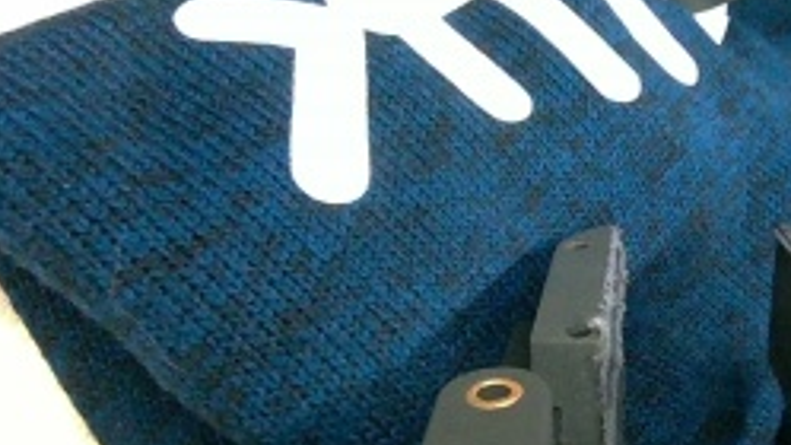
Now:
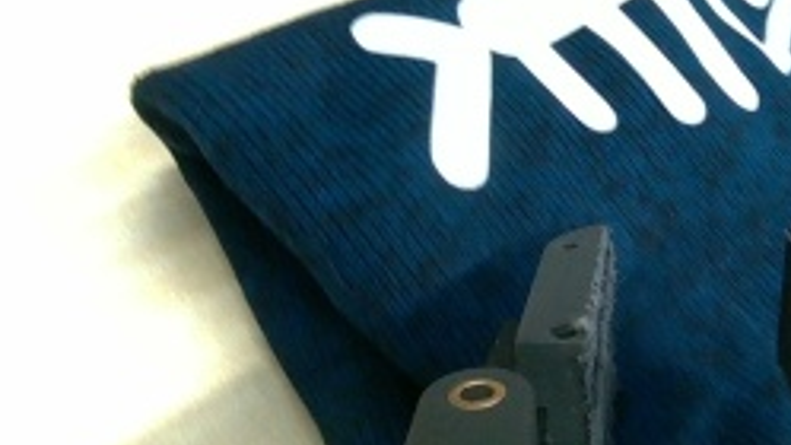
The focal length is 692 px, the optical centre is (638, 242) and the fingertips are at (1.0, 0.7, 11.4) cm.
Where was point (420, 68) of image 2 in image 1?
[271, 57]
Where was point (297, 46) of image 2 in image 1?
[89, 39]
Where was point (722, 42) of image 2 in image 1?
[650, 6]
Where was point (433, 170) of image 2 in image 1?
[293, 187]
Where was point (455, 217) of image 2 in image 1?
[329, 246]
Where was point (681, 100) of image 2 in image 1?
[610, 76]
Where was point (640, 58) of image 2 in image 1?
[556, 29]
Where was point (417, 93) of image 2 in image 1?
[267, 90]
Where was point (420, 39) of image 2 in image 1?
[271, 21]
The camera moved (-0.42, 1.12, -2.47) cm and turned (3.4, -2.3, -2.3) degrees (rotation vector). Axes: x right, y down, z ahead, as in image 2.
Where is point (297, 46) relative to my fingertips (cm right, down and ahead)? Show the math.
Same point in image 1: (89, 39)
Lens distortion: small
Corrected for the turn = (89, 39) rotated by (-3.4, 2.3, 2.3) degrees = (148, 68)
Parallax in x = 148 - 297 = -149 px
Pixels from centre = 148 - 638 = -490 px
Depth = (focal length · move right - pixels from centre · move ahead) / parallax = (692 · (-0.42) - (-490) · (-2.47)) / (-149) = (-290.64 - 1210.3) / (-149) = -1500.94 / (-149) = 10.1 cm
Right of the camera = (x - centre x) · depth / focal length = (297 - 638) · 10.1 / 692 = -5.0 cm
Down from the camera = (y - centre y) · depth / focal length = (46 - 242) · 10.1 / 692 = -2.9 cm
Offset = (right, down, depth) - fingertips = (-5.0, -2.9, 10.1) - (1.0, 0.7, 11.4) = (-6.0, -3.6, -1.3) cm
Between the fingers? no
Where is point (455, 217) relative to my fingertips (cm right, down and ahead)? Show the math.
Same point in image 1: (329, 246)
Lens distortion: small
Corrected for the turn = (329, 246) rotated by (-3.4, 2.3, 2.3) degrees = (361, 275)
Parallax in x = 361 - 455 = -94 px
Pixels from centre = 361 - 638 = -277 px
Depth = (focal length · move right - pixels from centre · move ahead) / parallax = (692 · (-0.42) - (-277) · (-2.47)) / (-94) = (-290.64 - 684.19) / (-94) = -974.83 / (-94) = 10.4 cm
Right of the camera = (x - centre x) · depth / focal length = (455 - 638) · 10.4 / 692 = -2.8 cm
Down from the camera = (y - centre y) · depth / focal length = (217 - 242) · 10.4 / 692 = -0.4 cm
Offset = (right, down, depth) - fingertips = (-2.8, -0.4, 10.4) - (1.0, 0.7, 11.4) = (-3.8, -1.1, -1.0) cm
Between the fingers? maybe
